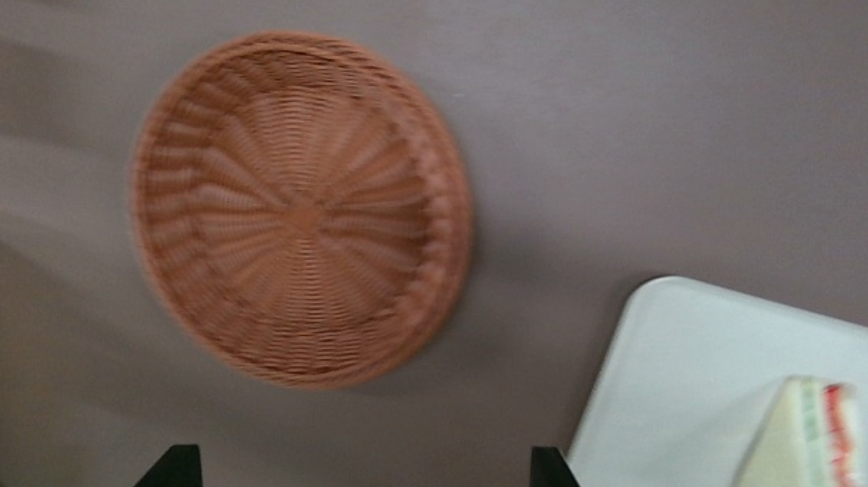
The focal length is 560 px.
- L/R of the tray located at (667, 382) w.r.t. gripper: right
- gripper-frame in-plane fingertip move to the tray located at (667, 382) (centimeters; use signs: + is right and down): 23.8, 9.5
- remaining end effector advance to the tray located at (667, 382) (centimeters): 31.0
